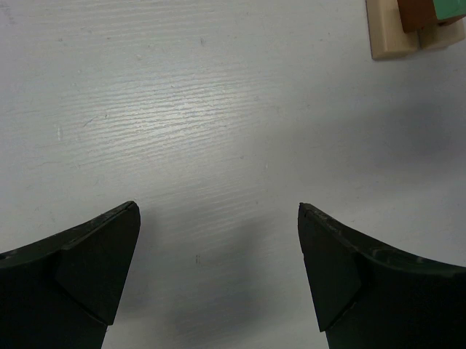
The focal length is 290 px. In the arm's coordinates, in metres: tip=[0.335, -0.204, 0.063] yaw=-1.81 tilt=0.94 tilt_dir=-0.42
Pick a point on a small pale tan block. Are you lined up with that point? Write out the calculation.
Small pale tan block: at (435, 36)
Going straight down, the gripper lands at: (202, 203)
Gap right in the image ≈ 0.182 m
Gap up in the image ≈ 0.131 m
Image right, in the arm's axes = (cos(yaw), sin(yaw)) = (cos(-1.81), sin(-1.81)) = (-0.237, -0.972)
Image up, in the arm's axes = (-sin(yaw), cos(yaw)) = (0.972, -0.237)
Move = gap right × image right + gap up × image up = 0.182 × (-0.237, -0.972) + 0.131 × (0.972, -0.237) = (0.084, -0.208) m
Target = tip + move = (0.335, -0.204) + (0.084, -0.208) = (0.419, -0.412) m
Distance to move = √(0.084² + (-0.208)²) = 0.224 m
Lined up (within 0.02 m)? 0.224 ≥ 0.02, so no
